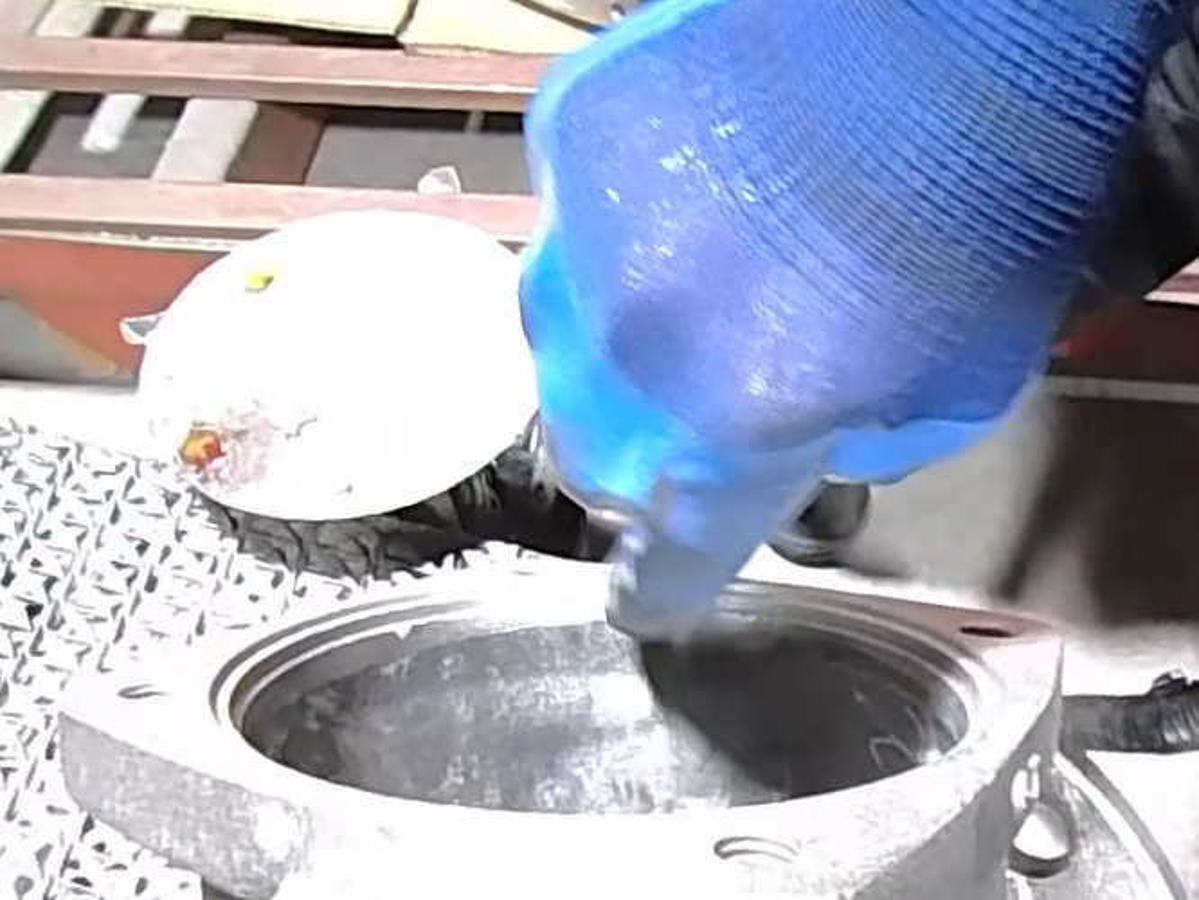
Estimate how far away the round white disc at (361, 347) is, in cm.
47.1
